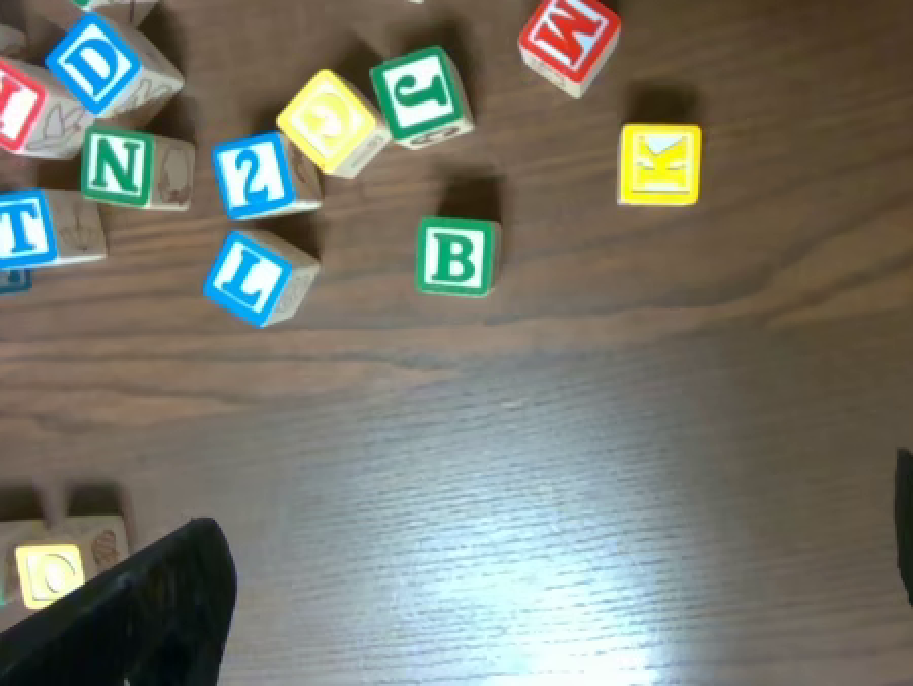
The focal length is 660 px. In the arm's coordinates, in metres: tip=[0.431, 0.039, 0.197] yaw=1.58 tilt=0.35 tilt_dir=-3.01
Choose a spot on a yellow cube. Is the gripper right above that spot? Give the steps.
Yellow cube: pixel (658, 147)
Going straight down, the gripper lands at: (568, 357)
Gap right in the picture ≈ 0.035 m
Gap up in the picture ≈ 0.088 m
Picture right, in the arm's axes = (cos(yaw), sin(yaw)) = (cos(1.58), sin(1.58)) = (-0.009, 1.000)
Picture up, in the arm's axes = (-sin(yaw), cos(yaw)) = (-1.000, -0.009)
Move = gap right · picture right + gap up · picture up = 0.035 · (-0.009, 1.000) + 0.088 · (-1.000, -0.009) = (-0.088, 0.034) m
Goal = tip + move = (0.431, 0.039) + (-0.088, 0.034) = (0.343, 0.073) m
Length of the move = √((-0.088)² + 0.034²) = 0.094 m
Lined up (within 0.02 m)? 0.094 ≥ 0.02, so no
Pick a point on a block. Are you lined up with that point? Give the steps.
Block: pixel (573, 29)
Going straight down, the gripper lands at: (568, 357)
Gap right in the picture ≈ 0.002 m
Gap up in the picture ≈ 0.132 m
Picture right, in the arm's axes = (cos(yaw), sin(yaw)) = (cos(1.58), sin(1.58)) = (-0.009, 1.000)
Picture up, in the arm's axes = (-sin(yaw), cos(yaw)) = (-1.000, -0.009)
Move = gap right · picture right + gap up · picture up = 0.002 · (-0.009, 1.000) + 0.132 · (-1.000, -0.009) = (-0.132, 0.001) m
Goal = tip + move = (0.431, 0.039) + (-0.132, 0.001) = (0.299, 0.040) m
Length of the move = √((-0.132)² + 0.001²) = 0.132 m
Lined up (within 0.02 m)? 0.132 ≥ 0.02, so no
